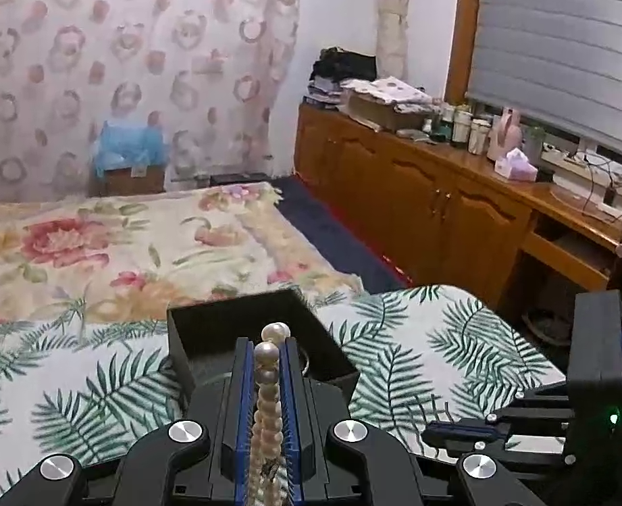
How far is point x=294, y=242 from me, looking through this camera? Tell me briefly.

In camera coordinates, point x=294, y=242 has a depth of 1.26 m.

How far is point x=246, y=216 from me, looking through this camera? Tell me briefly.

In camera coordinates, point x=246, y=216 has a depth of 1.38 m.

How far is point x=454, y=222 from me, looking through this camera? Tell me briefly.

In camera coordinates, point x=454, y=222 has a depth of 1.57 m.

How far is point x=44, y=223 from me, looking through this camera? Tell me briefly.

In camera coordinates, point x=44, y=223 has a depth of 1.10 m.

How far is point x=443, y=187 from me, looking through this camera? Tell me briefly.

In camera coordinates, point x=443, y=187 has a depth of 1.60 m.

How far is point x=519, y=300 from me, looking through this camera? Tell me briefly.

In camera coordinates, point x=519, y=300 has a depth of 1.52 m.

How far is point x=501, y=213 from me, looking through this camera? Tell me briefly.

From the lens, point x=501, y=213 is about 1.39 m away.

